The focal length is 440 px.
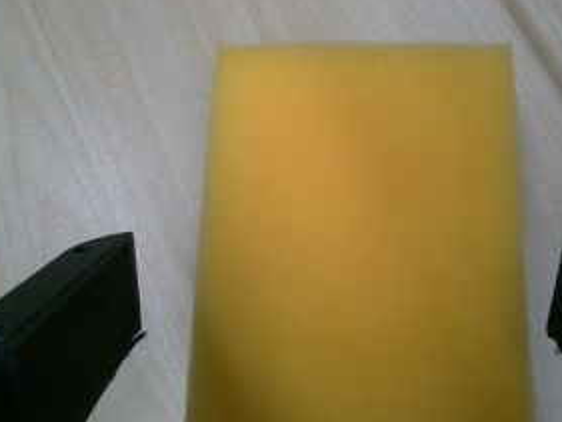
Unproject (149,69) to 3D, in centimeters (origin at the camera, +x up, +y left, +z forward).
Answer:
(4.5, 4.1, 13.9)

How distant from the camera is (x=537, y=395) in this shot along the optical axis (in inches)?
4.31

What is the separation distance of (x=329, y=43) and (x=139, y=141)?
6.6 centimetres

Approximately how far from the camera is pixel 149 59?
14.0 cm

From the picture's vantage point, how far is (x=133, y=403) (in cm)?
12.1

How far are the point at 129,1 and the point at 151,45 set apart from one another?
18 millimetres

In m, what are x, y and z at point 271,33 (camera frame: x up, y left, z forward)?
(0.056, 0.003, 0.137)

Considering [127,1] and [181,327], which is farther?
[127,1]

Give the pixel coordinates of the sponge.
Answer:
[367,247]

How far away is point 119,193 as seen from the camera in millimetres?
133

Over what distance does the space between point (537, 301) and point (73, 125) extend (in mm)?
145

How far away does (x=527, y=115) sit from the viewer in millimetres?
123

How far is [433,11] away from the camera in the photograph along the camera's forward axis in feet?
0.43

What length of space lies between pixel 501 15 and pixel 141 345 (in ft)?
0.47

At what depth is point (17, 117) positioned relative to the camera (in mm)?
141

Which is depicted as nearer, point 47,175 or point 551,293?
point 551,293

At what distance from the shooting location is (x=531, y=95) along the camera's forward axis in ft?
0.41
